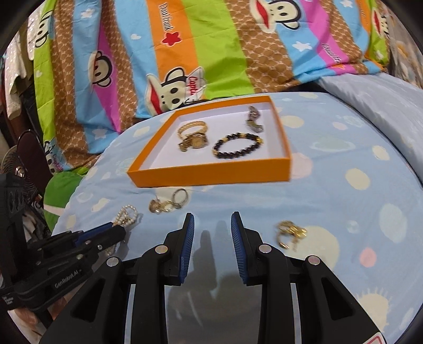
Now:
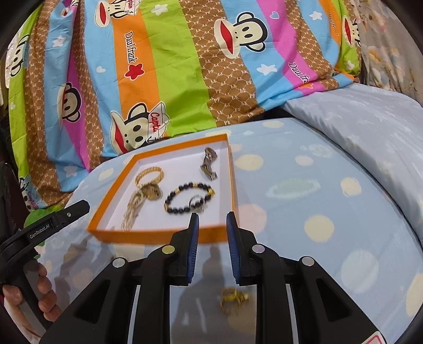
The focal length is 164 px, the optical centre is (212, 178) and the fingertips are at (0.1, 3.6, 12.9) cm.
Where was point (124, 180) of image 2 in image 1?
[165, 132]
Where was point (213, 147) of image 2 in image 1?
[256, 107]
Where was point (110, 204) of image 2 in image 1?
[152, 151]
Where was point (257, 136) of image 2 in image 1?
[295, 103]
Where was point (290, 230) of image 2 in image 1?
[334, 176]
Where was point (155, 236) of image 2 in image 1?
[207, 172]
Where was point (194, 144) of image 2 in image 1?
[237, 103]
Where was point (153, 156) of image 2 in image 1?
[196, 112]
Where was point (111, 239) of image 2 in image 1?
[152, 182]
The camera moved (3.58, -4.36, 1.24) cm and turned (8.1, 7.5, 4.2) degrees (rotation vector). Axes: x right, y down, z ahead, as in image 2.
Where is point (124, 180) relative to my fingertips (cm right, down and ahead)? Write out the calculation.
In image 1: (165, 132)
Lens distortion: too large to triangulate
Depth by eye ≈ 28.6 cm
Right of the camera ≈ -17.2 cm
Down from the camera ≈ 0.4 cm
From the fingertips = (right, down, depth) - fingertips = (-17.2, 0.4, 28.6) - (0.1, 3.6, 12.9) = (-17.3, -3.2, 15.7) cm
If I closed now, would that point be between the fingertips? no
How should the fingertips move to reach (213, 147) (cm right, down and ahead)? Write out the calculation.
In image 1: (256, 107)
Lens distortion: too large to triangulate
Depth by eye ≈ 31.5 cm
Right of the camera = (x - centre x) * depth / focal length = (213 - 212) * 31.5 / 164 = 0.2 cm
Down from the camera = (y - centre y) * depth / focal length = (147 - 178) * 31.5 / 164 = -6.0 cm
From the fingertips = (right, down, depth) - fingertips = (0.2, -6.0, 31.5) - (0.1, 3.6, 12.9) = (0.1, -9.6, 18.6) cm
If I closed now, would that point be between the fingertips? no
